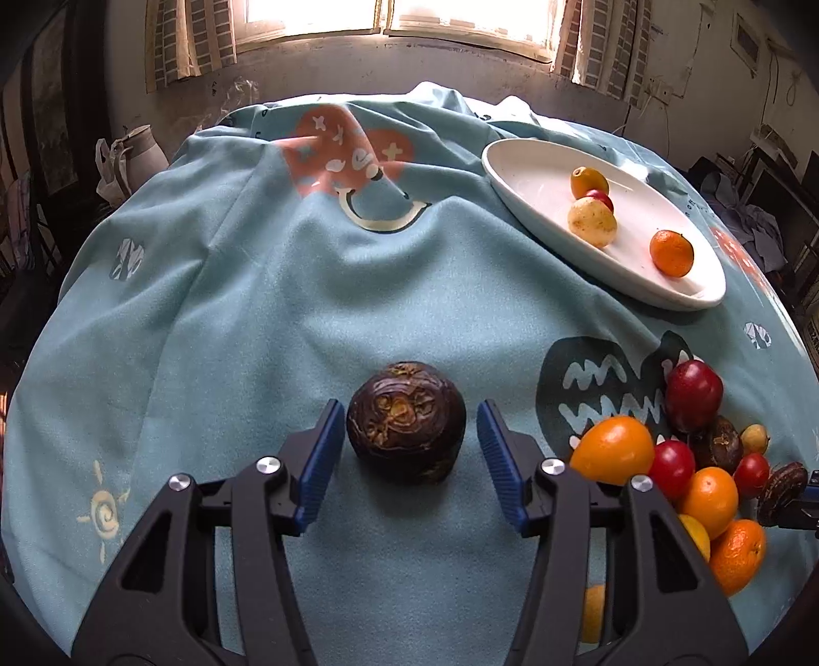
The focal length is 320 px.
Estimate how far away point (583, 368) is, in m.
0.142
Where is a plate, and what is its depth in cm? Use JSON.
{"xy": [512, 169], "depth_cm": 25.8}
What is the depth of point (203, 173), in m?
0.194
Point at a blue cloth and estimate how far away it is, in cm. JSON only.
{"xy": [231, 308], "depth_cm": 13.5}
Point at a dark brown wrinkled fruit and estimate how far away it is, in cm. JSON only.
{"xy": [406, 436], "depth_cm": 10.0}
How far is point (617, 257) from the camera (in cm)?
20.4
